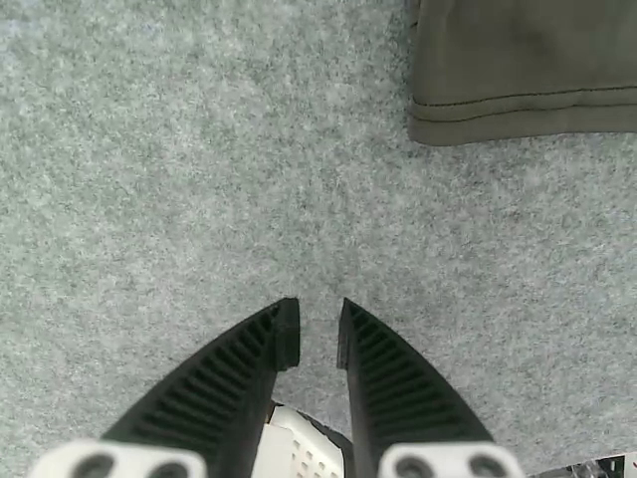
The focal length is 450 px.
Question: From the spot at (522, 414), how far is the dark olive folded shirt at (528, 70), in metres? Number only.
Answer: 0.194

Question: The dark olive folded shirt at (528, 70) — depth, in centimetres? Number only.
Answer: 18.1

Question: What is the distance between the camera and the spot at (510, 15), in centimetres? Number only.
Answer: 17.0

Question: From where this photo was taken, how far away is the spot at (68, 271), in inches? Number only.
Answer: 9.3

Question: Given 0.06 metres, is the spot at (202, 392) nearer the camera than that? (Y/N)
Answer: N

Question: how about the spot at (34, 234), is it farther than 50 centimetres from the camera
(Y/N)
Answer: N

